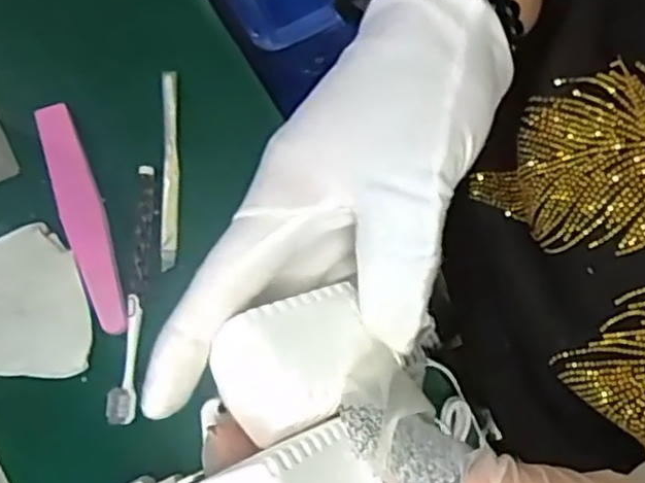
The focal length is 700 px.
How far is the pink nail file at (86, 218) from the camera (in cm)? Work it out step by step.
Edges: (47, 106), (123, 333)
Real span across the view ~ 17.5 cm
Span in pixels = sqrt((123 - 47)**2 + (333 - 106)**2) = 239 px
Distance = focal length * real span / span in pixels = 700 * 17.5 / 239 = 51.3 cm
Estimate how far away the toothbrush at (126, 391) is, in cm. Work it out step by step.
Edges: (128, 295), (119, 425)
Real span across the view ~ 9.2 cm
Span in pixels = sqrt((128 - 119)**2 + (425 - 295)**2) = 130 px
Distance = focal length * real span / span in pixels = 700 * 9.2 / 130 = 49.5 cm
